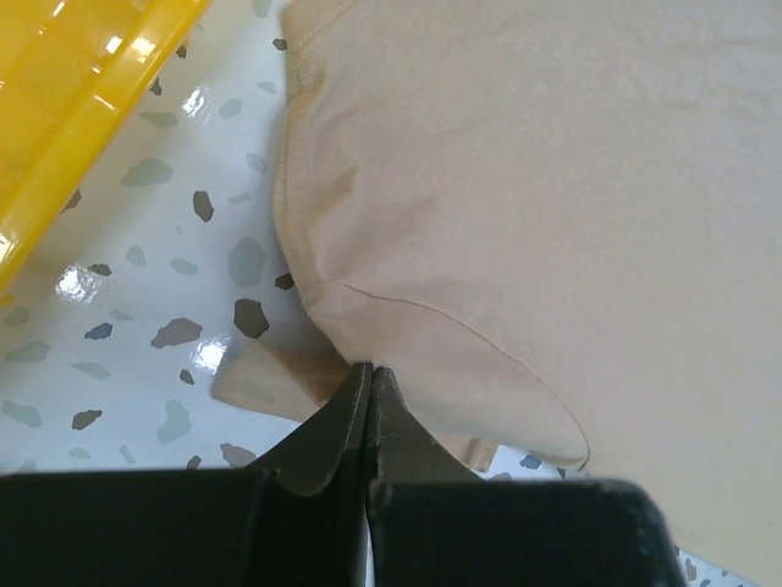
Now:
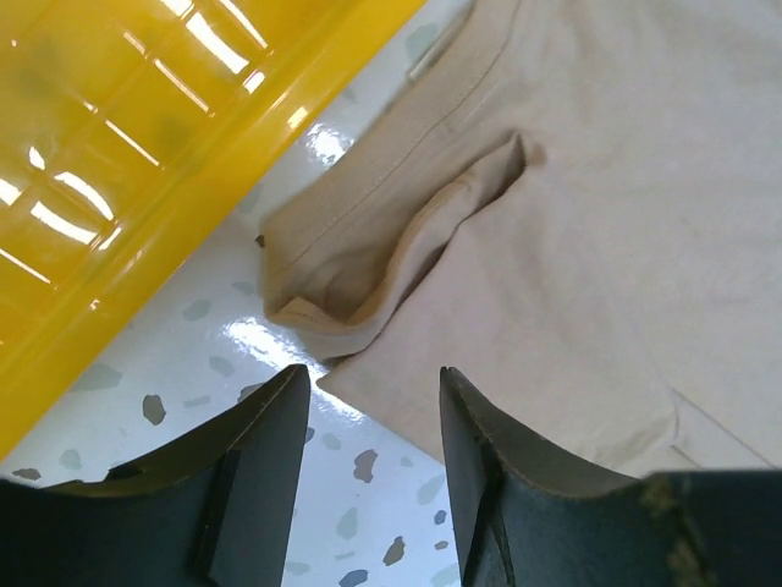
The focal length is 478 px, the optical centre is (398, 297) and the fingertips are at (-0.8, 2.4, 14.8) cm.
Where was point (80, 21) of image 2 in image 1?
out of view
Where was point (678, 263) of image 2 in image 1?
[632, 67]
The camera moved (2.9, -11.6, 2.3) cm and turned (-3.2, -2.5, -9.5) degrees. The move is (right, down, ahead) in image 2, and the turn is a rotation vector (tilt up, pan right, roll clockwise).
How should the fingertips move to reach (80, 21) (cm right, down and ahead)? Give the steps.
Match in image 1: out of view, so can't triangulate
Estimated depth ≈ 14.7 cm
Right of the camera ≈ -9.9 cm
Down from the camera ≈ -8.6 cm
Offset = (right, down, depth) - fingertips = (-9.9, -8.6, 14.7) - (-0.8, 2.4, 14.8) = (-9.1, -11.0, -0.1) cm
Between the fingers? no
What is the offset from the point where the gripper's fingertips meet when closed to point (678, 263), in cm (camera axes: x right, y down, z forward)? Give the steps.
Match in image 1: (632, 67)
Lens distortion: small
Corrected for the turn = (632, 67) rotated by (3.2, 2.5, 9.5) degrees = (704, 73)
Disparity in y = 73 - 263 = -190 px
Pixels from centre = 73 - 297 = -224 px
Depth = (focal length · move down - pixels from centre · move ahead) / disparity = (478 · (-11.6) - (-224) · 2.3) / (-190) = (-5544.8 - (-515.2)) / (-190) = -5029.6 / (-190) = 26.5 cm
Right of the camera = (x - centre x) · depth / focal length = (678 - 398) · 26.5 / 478 = 15.5 cm
Down from the camera = (y - centre y) · depth / focal length = (263 - 297) · 26.5 / 478 = -1.9 cm
Offset = (right, down, depth) - fingertips = (15.5, -1.9, 26.5) - (-0.8, 2.4, 14.8) = (16.3, -4.3, 11.7) cm
Between the fingers? no
